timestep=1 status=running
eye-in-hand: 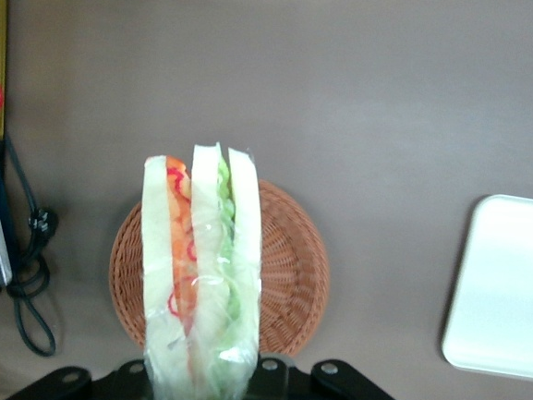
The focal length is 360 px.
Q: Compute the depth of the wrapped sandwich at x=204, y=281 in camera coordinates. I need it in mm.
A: 128 mm
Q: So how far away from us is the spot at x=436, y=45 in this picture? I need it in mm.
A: 496 mm
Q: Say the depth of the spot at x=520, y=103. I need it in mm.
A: 504 mm
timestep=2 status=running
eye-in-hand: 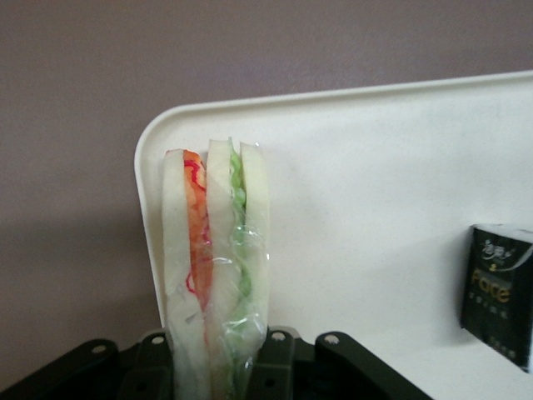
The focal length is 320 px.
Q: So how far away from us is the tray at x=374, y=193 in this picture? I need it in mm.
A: 214 mm
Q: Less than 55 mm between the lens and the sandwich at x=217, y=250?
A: no
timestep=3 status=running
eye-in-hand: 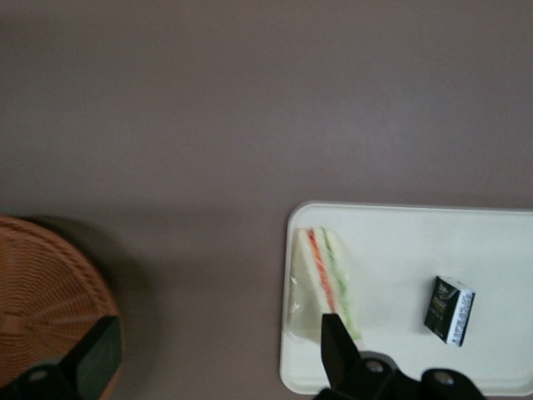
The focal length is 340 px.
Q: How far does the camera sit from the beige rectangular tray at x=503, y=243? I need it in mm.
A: 466 mm
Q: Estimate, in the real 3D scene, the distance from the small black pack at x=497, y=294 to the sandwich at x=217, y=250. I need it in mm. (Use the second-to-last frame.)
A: 172 mm
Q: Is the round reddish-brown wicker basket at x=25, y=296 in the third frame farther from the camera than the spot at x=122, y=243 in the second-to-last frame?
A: yes
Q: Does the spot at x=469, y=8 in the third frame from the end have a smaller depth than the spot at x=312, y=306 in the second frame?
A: no
